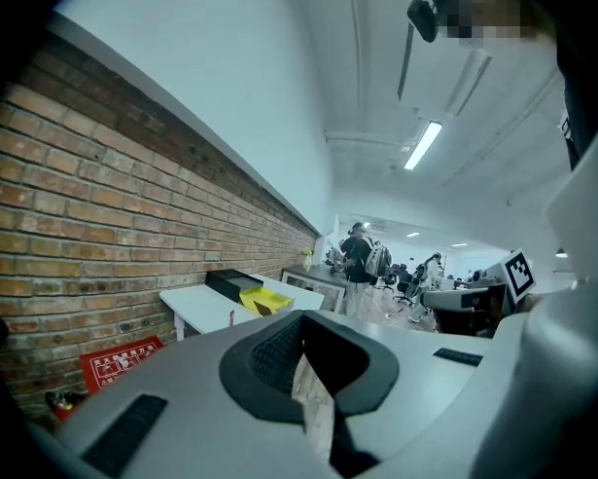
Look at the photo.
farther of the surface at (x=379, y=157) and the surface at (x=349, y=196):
The surface at (x=349, y=196).
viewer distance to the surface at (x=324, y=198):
2.72 meters.
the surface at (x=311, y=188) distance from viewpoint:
1.83 meters.
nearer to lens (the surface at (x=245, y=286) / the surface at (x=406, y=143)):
The surface at (x=245, y=286).
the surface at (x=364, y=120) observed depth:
1.77 meters.
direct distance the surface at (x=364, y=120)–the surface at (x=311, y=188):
1.42 meters.
